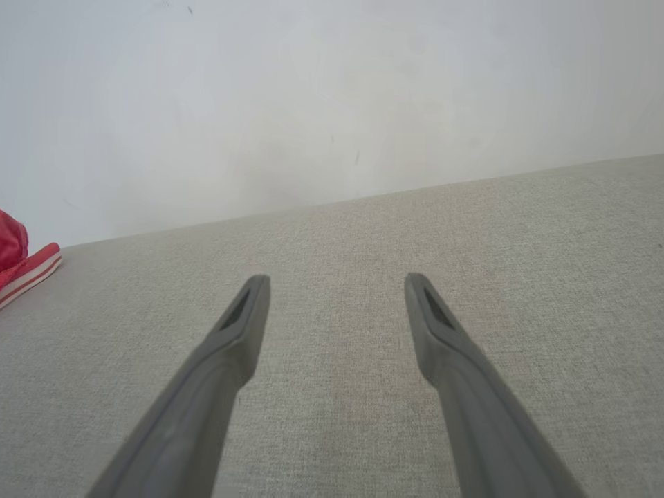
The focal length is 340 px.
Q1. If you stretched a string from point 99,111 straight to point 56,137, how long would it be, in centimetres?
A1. ~10.9 centimetres

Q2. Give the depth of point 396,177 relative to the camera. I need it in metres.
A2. I'd estimate 0.523 metres.

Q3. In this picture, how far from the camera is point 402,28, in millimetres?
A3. Point 402,28 sits about 417 millimetres away.

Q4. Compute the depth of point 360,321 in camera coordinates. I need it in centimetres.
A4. It's about 20.6 centimetres away.

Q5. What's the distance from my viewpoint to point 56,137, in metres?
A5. Maybe 0.575 metres.

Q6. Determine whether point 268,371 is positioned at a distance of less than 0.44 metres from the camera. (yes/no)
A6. yes

